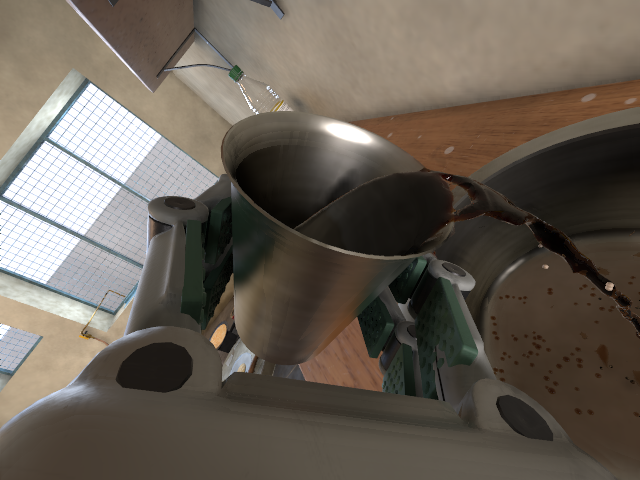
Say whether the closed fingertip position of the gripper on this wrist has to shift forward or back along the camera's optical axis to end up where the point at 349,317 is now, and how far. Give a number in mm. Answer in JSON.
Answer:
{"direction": "back", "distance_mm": 28}

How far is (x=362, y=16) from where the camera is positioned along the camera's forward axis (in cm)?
38.4

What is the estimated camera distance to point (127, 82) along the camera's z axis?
1.893m

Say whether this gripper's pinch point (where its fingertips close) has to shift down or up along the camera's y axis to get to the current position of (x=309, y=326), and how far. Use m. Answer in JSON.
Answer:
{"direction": "down", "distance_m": 0.023}

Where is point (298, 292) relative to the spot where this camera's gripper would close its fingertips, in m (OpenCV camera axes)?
(0.000, 0.008, -0.047)

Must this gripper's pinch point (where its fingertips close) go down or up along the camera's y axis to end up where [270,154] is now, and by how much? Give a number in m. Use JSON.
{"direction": "up", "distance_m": 0.042}

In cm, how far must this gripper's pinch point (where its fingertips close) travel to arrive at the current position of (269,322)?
3.7

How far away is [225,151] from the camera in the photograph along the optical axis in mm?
76

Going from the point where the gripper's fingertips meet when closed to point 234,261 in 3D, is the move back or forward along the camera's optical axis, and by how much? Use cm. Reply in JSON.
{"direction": "back", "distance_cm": 2.6}

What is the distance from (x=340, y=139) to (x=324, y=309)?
7.2 centimetres

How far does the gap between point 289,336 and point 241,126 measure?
7.8cm

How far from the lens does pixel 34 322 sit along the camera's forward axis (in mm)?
2113

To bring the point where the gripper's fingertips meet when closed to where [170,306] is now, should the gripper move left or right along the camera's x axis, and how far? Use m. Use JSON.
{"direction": "left", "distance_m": 0.020}

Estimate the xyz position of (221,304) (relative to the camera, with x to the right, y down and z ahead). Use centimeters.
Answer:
(-95.6, 62.6, 265.9)

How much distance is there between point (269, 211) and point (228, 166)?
59 mm

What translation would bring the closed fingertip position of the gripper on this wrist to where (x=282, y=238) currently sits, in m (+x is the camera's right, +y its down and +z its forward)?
(-0.003, -0.008, -0.061)

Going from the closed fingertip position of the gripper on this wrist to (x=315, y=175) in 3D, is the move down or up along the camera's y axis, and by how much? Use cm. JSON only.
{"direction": "up", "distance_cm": 3.8}

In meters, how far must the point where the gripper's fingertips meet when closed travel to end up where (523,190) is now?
0.151

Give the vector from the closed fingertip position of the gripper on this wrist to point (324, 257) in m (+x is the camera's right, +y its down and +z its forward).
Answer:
(0.008, -0.004, -0.061)

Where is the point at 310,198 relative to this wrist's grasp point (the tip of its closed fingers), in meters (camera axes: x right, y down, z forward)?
(0.002, -0.029, 0.007)
